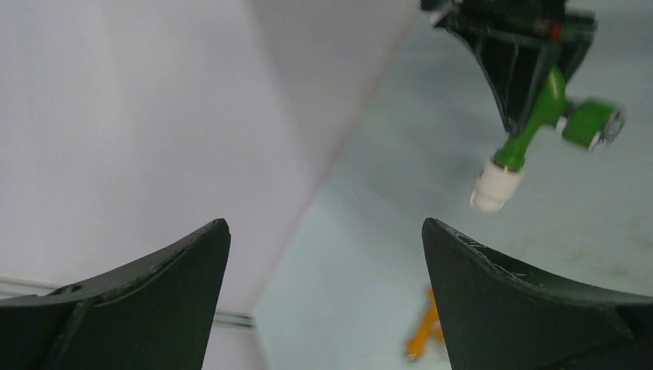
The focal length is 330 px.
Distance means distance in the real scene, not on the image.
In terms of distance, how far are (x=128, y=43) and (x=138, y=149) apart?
0.646 feet

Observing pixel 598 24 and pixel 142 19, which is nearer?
pixel 598 24

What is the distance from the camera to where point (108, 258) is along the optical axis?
0.715m

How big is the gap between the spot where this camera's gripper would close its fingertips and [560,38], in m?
0.241

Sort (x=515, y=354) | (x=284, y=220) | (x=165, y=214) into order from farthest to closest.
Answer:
(x=284, y=220) > (x=165, y=214) > (x=515, y=354)

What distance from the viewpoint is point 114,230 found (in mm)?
699

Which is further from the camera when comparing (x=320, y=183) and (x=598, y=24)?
(x=320, y=183)

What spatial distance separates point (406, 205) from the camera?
0.603 m

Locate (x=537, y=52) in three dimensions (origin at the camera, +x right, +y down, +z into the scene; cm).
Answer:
(16.3, -10.5, 25.7)

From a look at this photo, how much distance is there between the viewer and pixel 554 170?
1.388ft

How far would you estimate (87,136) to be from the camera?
2.018ft

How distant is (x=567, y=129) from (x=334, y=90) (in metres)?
0.569

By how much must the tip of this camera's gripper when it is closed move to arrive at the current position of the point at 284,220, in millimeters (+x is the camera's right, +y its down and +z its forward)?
(-113, 71, 717)

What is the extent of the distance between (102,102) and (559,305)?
0.736 m

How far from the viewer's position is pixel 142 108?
2.090ft

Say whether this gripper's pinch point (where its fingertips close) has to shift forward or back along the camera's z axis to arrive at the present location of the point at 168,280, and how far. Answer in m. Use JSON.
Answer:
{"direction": "back", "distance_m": 0.057}

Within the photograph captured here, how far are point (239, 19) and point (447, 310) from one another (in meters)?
0.693

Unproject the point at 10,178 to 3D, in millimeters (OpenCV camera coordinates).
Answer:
(-571, -13, 588)

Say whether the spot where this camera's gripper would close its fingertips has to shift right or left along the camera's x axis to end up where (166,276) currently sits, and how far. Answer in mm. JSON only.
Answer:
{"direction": "left", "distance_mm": 43}

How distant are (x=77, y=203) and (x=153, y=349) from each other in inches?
28.51

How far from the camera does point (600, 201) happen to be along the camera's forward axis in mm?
374

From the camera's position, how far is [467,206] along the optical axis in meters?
0.504

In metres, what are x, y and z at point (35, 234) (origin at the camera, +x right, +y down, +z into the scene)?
(-0.572, 0.095, 0.637)

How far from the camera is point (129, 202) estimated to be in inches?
27.20

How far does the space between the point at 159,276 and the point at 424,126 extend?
61.1 cm

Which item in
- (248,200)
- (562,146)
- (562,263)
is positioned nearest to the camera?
(562,263)

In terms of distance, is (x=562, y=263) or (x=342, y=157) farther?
(x=342, y=157)
